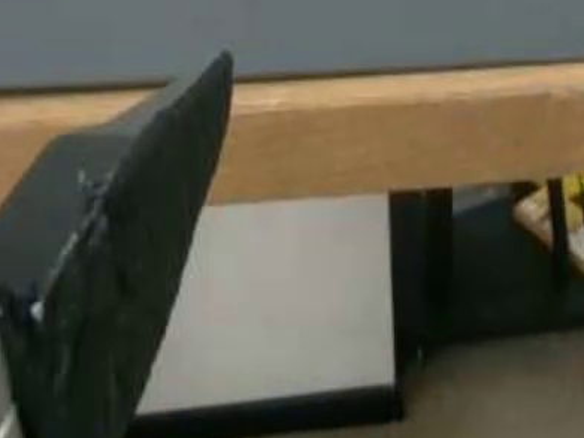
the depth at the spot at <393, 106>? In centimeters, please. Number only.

21.3

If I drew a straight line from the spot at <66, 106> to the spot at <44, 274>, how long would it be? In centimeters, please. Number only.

14.6

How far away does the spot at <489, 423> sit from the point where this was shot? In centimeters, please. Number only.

112.4

